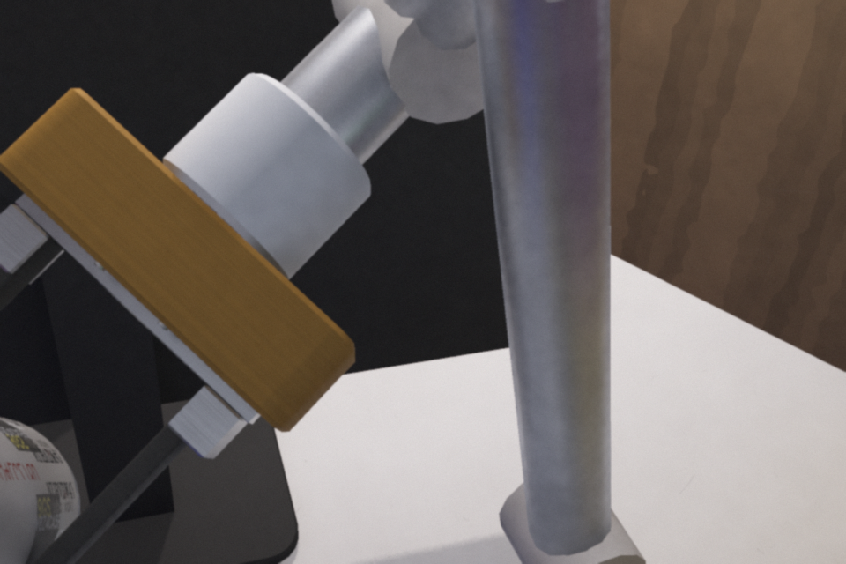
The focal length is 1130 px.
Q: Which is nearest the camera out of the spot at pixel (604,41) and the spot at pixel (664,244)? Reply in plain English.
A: The spot at pixel (604,41).
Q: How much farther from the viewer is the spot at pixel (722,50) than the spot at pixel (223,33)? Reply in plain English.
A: I'd say 619 mm.
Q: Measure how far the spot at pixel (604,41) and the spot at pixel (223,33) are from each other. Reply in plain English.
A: Best guess: 256 mm.
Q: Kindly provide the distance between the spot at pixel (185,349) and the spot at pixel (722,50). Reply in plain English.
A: It's about 904 mm.
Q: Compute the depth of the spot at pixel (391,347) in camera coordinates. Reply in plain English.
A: The spot at pixel (391,347) sits about 787 mm away.
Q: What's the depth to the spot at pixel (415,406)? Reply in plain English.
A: Its depth is about 900 mm.
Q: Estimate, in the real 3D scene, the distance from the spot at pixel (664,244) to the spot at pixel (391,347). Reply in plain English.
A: ~690 mm
